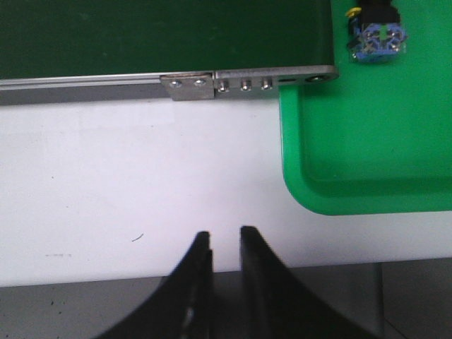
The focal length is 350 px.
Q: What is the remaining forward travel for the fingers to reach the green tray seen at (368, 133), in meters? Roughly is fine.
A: Still 0.18 m.
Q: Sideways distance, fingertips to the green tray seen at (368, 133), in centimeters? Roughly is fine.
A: Roughly 11 cm right for the green tray seen at (368, 133).
